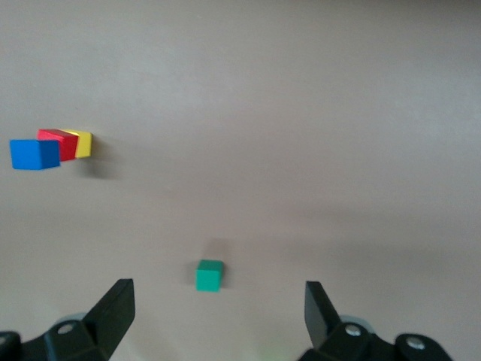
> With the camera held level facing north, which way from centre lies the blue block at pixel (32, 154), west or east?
West
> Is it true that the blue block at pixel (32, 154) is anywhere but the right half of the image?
Yes
